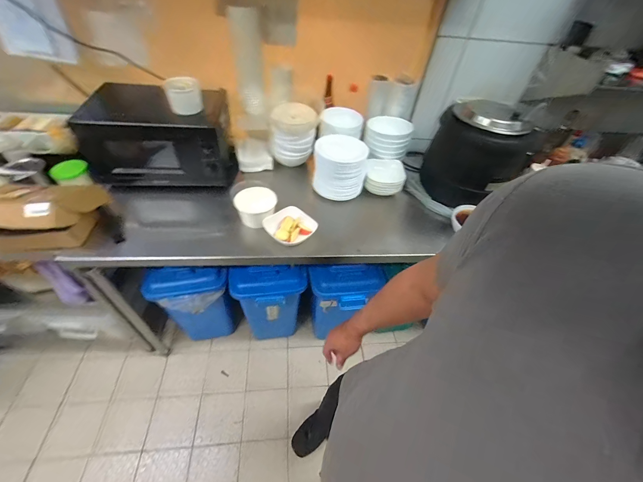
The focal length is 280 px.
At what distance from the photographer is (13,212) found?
0.78 meters

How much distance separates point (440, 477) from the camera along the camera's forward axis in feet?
1.31

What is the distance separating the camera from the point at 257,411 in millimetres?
1493

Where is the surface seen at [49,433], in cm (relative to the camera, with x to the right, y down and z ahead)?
(-135.1, 95.9, 140.5)

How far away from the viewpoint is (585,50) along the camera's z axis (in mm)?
1388

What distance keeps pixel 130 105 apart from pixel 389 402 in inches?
55.75

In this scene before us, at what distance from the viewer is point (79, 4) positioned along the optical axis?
1.03 meters

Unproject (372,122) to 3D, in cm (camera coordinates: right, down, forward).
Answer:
(23.3, -54.7, 130.3)

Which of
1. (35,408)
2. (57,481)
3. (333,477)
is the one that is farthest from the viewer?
(35,408)

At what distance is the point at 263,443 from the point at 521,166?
67.14 inches

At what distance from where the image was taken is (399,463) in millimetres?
410

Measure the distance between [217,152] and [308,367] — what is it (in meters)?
1.29

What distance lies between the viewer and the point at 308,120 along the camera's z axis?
1191 millimetres

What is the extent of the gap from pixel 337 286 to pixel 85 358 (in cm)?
155.2

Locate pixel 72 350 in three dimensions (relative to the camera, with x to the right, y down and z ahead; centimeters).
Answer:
(-145.9, 63.9, 165.4)

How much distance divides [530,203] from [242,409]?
1.67m

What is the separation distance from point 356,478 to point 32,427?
1.92 meters

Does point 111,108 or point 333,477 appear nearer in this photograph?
point 333,477

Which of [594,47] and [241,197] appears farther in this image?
[594,47]

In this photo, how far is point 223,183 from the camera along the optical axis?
1.16m

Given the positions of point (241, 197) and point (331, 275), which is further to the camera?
point (331, 275)

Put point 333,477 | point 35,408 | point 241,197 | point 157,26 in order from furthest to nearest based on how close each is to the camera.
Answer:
point 35,408 > point 157,26 > point 241,197 > point 333,477

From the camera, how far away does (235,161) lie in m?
1.23
